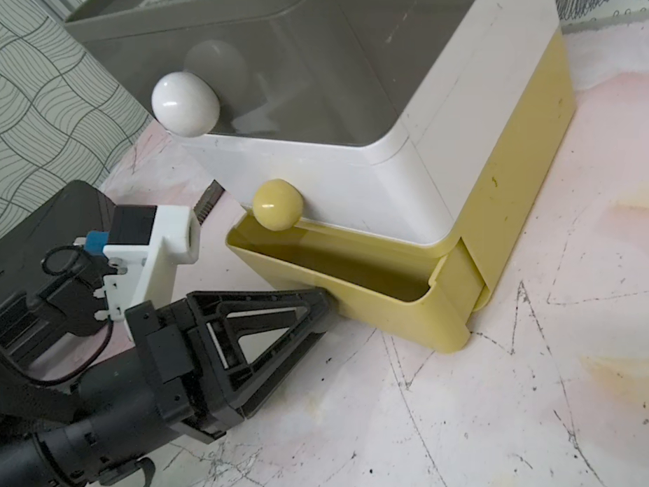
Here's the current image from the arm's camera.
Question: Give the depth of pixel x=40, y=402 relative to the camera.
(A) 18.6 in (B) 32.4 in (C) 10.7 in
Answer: (C)

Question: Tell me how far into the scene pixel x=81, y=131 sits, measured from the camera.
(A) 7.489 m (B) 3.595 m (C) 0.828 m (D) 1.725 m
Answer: (C)

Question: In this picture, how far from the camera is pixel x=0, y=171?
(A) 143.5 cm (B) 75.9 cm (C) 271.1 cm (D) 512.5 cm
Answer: (B)

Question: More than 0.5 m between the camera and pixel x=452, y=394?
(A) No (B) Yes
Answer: (A)

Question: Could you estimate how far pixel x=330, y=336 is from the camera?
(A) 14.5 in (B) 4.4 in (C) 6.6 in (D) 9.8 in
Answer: (A)

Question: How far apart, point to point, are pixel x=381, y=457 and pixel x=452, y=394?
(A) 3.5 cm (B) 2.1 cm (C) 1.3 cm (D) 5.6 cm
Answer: (D)

